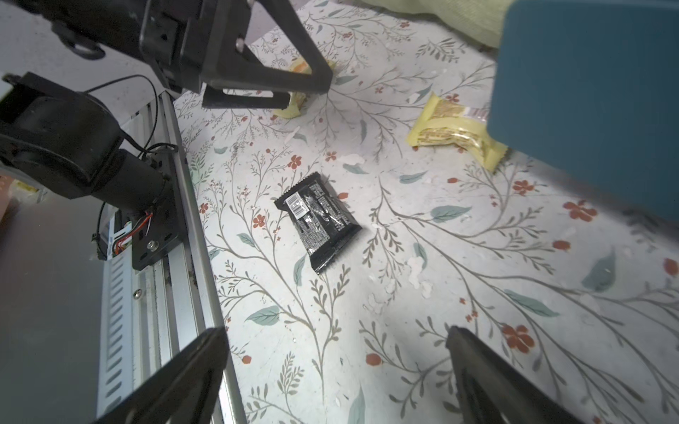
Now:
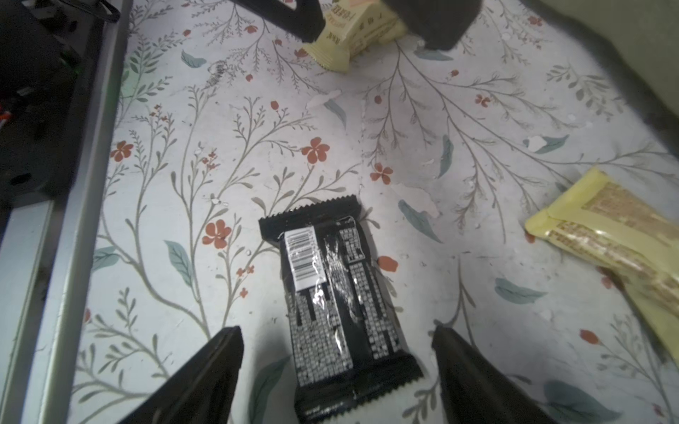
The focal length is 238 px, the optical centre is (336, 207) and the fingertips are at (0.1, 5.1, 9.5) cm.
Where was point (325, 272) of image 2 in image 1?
[307, 206]
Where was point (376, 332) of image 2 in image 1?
[337, 220]
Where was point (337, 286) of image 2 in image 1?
[314, 210]
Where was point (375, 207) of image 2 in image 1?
[331, 173]
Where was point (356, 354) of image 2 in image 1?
[330, 232]
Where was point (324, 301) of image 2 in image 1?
[310, 219]
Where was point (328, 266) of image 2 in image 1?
[307, 203]
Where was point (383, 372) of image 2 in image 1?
[346, 236]
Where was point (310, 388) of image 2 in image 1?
[314, 254]
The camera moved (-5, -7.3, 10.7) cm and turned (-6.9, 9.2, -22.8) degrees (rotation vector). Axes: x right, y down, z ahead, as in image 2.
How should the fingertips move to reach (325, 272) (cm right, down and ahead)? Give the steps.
In image 1: (307, 206)
Lens distortion: small
Without the rotation = (307, 206) rotated by (6.9, -9.2, 22.8) degrees = (276, 158)
Parallax in y = 158 − 272 = -114 px
Pixels from centre = 158 − 207 = -49 px
Depth = (focal length × move down − pixels from centre × move ahead) / parallax = (238 × (-7.3) − (-49) × 10.7) / (-114) = (-1737.4 − (-524.3)) / (-114) = -1213.1 / (-114) = 10.6 cm
Right of the camera ≈ -0.5 cm
Down from the camera ≈ 2.7 cm
Offset = (right, down, depth) − fingertips = (-0.5, 2.7, 10.6) − (0.1, 5.1, 9.5) = (-0.6, -2.4, 1.1) cm
If I closed now, would that point be between the fingertips? no
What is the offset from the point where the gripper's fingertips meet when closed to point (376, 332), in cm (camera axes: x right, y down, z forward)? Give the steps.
In image 1: (337, 220)
Lens distortion: small
Without the rotation = (337, 220) rotated by (6.9, -9.2, 22.8) degrees = (300, 184)
Parallax in y = 184 − 332 = -148 px
Pixels from centre = 184 − 207 = -23 px
Depth = (focal length × move down − pixels from centre × move ahead) / parallax = (238 × (-7.3) − (-23) × 10.7) / (-148) = (-1737.4 − (-246.1)) / (-148) = -1491.3 / (-148) = 10.1 cm
Right of the camera ≈ 1.7 cm
Down from the camera ≈ 4.9 cm
Offset = (right, down, depth) − fingertips = (1.7, 4.9, 10.1) − (0.1, 5.1, 9.5) = (1.6, -0.2, 0.6) cm
If I closed now, would that point be between the fingertips? maybe
